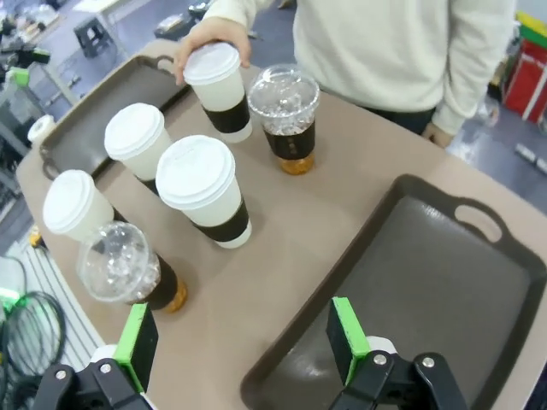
How far from the camera would you say the stool at x=91, y=36 is? Round it. Approximately 111 inches.
Depth of the white cup at x=197, y=183 from the viewer? Round it. Approximately 12 inches.
Test: the white cup at x=197, y=183 width greater than 7.6 inches? Nope.
What's the depth of the paper cup at x=211, y=70 in this frame? Round it. Approximately 15 inches.
